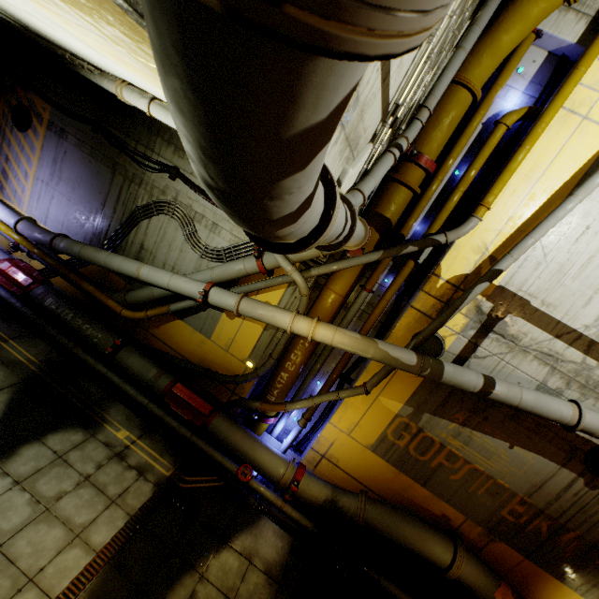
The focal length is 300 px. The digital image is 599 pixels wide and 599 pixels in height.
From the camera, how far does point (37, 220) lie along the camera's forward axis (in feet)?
33.8

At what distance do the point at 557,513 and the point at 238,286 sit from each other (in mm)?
9857

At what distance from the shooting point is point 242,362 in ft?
29.7

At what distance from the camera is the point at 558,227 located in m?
6.42

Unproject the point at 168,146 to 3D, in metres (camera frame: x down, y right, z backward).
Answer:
(-4.35, -3.72, -8.52)

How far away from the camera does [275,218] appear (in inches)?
47.3

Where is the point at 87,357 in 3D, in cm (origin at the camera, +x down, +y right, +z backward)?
(165, -599, -847)

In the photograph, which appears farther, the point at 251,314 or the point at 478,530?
the point at 478,530

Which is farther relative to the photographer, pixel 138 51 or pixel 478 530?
pixel 478 530

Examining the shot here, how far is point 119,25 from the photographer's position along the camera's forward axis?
53.3 inches

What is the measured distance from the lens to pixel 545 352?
6.87 m

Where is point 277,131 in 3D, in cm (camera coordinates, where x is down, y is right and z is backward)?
(-38, -5, -67)

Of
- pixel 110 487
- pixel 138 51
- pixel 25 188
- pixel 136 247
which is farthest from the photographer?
pixel 25 188

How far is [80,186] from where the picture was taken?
959cm

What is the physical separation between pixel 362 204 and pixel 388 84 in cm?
147

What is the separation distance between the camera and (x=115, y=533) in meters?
5.62

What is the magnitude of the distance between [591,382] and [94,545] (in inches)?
418

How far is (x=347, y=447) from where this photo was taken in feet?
28.2

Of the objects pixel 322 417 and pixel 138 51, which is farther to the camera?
pixel 322 417

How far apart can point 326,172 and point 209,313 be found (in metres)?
7.96

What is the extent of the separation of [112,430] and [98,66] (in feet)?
25.6

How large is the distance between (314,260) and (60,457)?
23.3ft

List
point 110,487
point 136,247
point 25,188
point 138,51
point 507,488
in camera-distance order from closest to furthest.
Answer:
point 138,51 < point 110,487 < point 507,488 < point 136,247 < point 25,188
